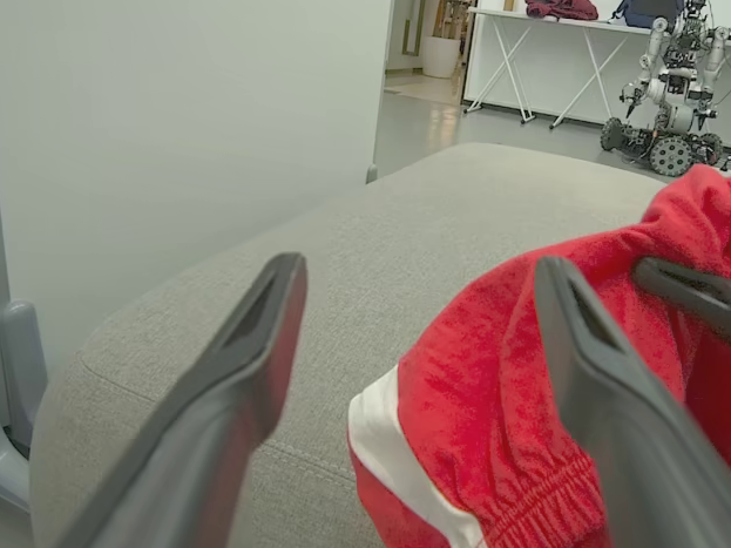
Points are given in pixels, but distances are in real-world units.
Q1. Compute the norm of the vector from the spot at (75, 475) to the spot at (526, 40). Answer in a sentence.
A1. I get 4.108 m.

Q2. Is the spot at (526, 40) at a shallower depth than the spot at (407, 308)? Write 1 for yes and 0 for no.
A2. 0

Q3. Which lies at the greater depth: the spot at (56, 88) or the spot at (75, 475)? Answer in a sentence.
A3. The spot at (56, 88) is more distant.

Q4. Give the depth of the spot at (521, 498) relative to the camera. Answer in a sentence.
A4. The depth is 0.158 m.

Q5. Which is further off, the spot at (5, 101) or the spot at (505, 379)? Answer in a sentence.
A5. The farther one is the spot at (5, 101).

